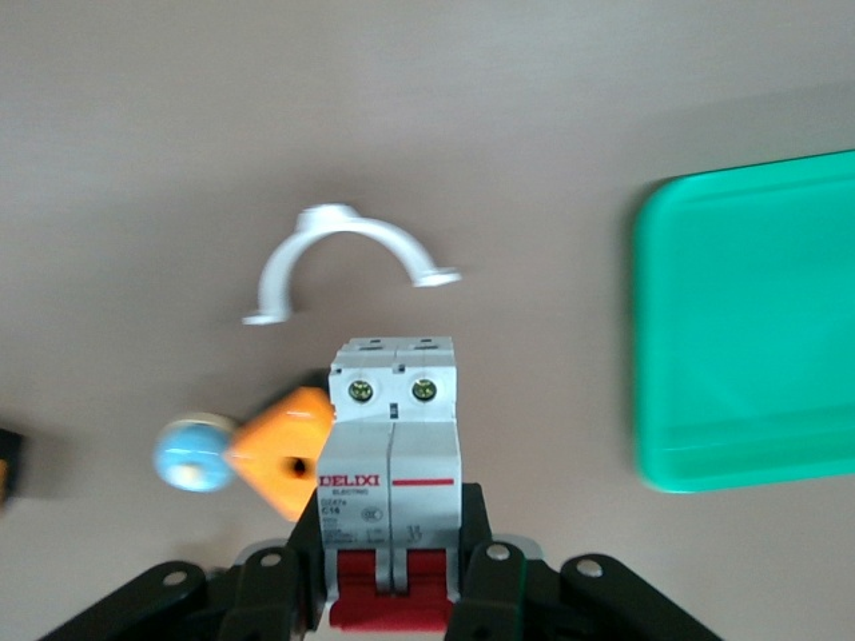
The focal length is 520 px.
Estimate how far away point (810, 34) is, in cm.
33.1
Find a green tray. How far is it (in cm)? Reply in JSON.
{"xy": [746, 250], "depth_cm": 38.2}
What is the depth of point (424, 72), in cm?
33.7
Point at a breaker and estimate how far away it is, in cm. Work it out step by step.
Position in the image: (390, 477)
Edges: (318, 482), (461, 482)
Size in the image = 461 − 318 = 143 px
Physical size ≈ 3.5 cm
Depth = focal length × physical size ÷ size in the image = 520 × 3.5 ÷ 143 = 12.7 cm
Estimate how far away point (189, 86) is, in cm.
33.8
